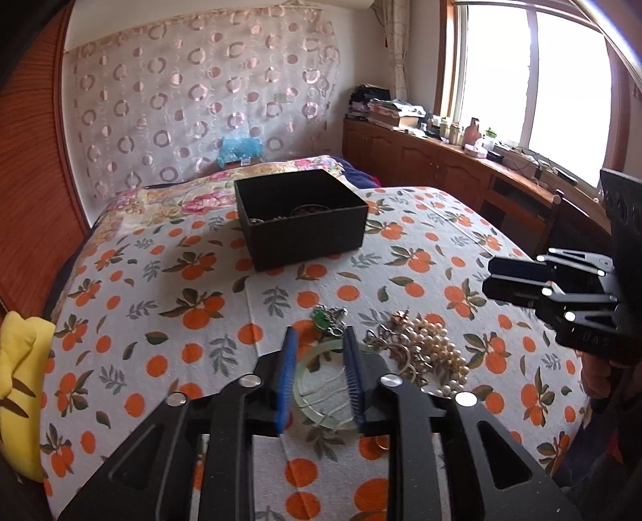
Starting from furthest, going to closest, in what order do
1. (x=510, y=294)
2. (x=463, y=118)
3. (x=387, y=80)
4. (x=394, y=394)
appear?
(x=387, y=80) > (x=463, y=118) > (x=510, y=294) > (x=394, y=394)

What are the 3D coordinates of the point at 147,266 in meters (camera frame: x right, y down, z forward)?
(-0.211, -0.008, 0.249)

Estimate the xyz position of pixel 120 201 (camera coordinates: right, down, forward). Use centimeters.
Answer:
(-108.1, -38.6, 96.3)

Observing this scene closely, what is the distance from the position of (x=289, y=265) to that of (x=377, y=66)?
2.509 m

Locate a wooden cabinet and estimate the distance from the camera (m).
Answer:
(446, 161), 1.249 m

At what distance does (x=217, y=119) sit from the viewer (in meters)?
1.583

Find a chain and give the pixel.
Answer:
(329,319)

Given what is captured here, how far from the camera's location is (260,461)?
0.120 metres

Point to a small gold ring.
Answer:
[382,443]

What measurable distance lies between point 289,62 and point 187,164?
1204 millimetres

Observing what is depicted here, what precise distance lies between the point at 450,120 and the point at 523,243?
109.1 centimetres

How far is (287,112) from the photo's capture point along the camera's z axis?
1767mm

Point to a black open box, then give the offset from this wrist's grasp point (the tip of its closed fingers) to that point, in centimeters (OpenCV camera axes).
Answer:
(301, 219), offset (-1.7, -8.5, 9.8)

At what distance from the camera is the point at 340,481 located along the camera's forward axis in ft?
0.369

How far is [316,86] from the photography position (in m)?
1.680

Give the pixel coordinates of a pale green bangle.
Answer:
(322, 405)

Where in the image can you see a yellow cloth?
[19,385]

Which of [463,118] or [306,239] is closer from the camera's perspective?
[306,239]

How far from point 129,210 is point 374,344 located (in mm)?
1286

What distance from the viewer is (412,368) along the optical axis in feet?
0.540

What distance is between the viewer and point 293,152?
6.566 feet

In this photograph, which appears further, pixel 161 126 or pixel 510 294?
pixel 161 126

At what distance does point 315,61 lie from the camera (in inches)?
59.81
